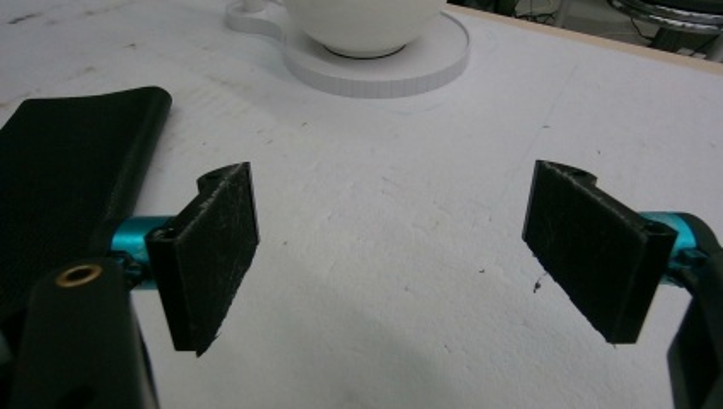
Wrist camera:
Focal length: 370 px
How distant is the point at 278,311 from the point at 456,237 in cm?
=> Around 9.4 cm.
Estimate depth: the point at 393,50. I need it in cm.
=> Around 30.0 cm.
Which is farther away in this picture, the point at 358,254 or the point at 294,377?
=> The point at 358,254.
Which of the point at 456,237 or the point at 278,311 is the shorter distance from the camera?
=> The point at 278,311.
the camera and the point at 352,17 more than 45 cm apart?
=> No.
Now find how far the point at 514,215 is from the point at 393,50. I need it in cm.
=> Around 17.4 cm.
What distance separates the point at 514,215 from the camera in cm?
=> Around 20.1 cm.
